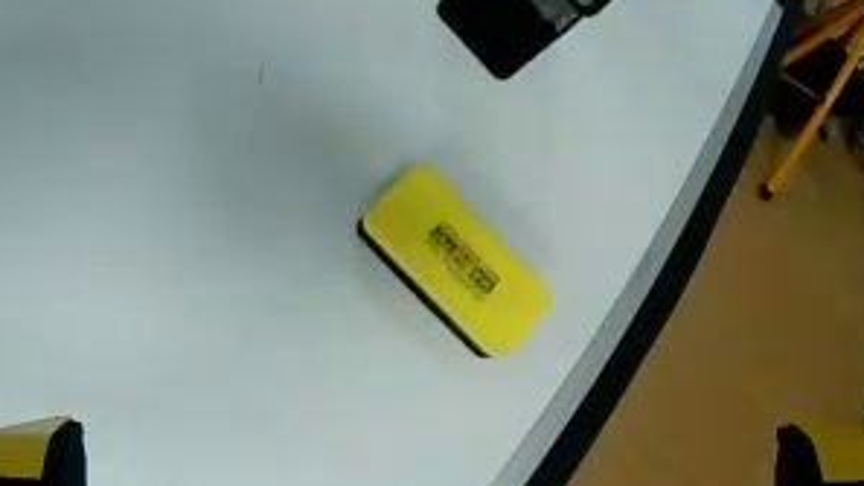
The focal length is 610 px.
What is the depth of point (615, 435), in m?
1.212
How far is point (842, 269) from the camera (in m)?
1.721
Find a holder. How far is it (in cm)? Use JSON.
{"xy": [504, 7], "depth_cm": 37.0}
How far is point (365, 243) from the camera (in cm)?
33.7
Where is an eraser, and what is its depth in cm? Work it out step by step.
Location: (461, 263)
Opposite edges: (384, 188), (528, 336)
Size in the image = √((528 - 384)² + (336 - 188)²) = 206 px
Physical size ≈ 11.2 cm
Distance = focal length · physical size / size in the image = 610 · 11.2 / 206 = 33.2 cm
